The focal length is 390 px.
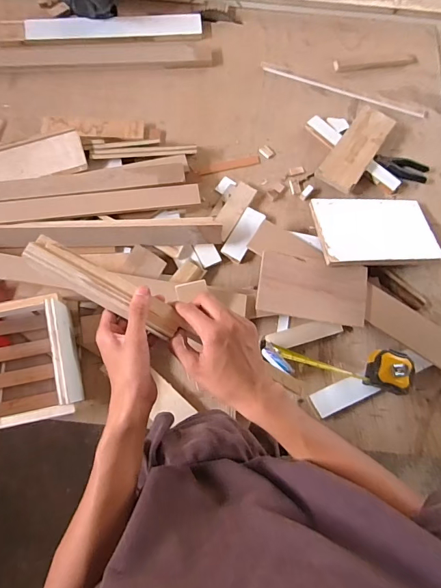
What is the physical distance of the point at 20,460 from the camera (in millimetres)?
1298

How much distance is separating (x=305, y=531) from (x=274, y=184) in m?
0.716

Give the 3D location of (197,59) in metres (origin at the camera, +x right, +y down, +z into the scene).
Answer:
(-0.061, -0.579, 0.975)

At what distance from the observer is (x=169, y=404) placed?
0.720 meters

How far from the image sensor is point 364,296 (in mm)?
803

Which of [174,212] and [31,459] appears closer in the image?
[174,212]

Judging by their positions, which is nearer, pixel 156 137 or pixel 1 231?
pixel 1 231

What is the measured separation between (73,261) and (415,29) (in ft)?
3.598

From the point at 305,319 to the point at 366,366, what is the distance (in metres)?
0.147

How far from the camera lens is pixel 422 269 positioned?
0.877 meters

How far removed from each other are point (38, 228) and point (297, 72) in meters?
0.725

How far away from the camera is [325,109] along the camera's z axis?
0.963 meters

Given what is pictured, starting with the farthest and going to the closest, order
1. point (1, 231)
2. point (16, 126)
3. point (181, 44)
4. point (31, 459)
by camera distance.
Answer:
point (31, 459)
point (181, 44)
point (16, 126)
point (1, 231)

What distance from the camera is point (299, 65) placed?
0.993 meters

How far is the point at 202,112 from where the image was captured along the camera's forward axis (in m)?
0.944

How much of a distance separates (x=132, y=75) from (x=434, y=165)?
0.749m

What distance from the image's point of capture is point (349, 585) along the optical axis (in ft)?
0.904

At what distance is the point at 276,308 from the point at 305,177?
12.70 inches

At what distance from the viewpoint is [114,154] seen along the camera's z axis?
2.787ft

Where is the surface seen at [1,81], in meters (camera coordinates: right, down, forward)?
(-0.528, -0.508, 0.899)

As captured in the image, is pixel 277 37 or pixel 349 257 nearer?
pixel 349 257

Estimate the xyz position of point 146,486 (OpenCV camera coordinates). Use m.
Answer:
(-0.077, 0.197, 0.388)

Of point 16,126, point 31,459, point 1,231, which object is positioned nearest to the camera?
point 1,231
